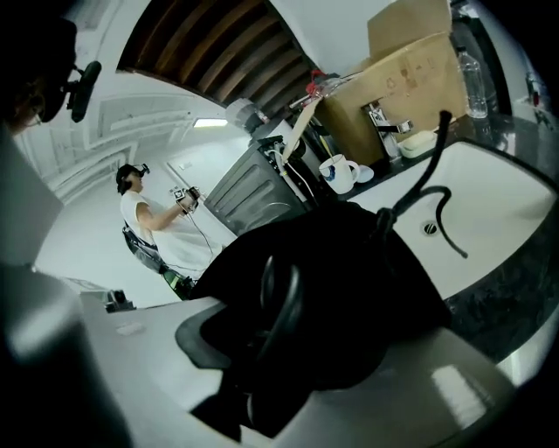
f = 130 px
(1) Please tell me the depth of the point at <214, 229> as seen from the camera. [m]
Solution: 2.14
(2) Need depth of the point at <288, 100> from the camera. [m]
Solution: 1.69
(3) camera to the point at <361, 193> distance pls
[m]
Solution: 0.32
(4) Compared with the point at <238, 111>, is the point at <221, 136> closer to the camera? Return a boolean.
Solution: False
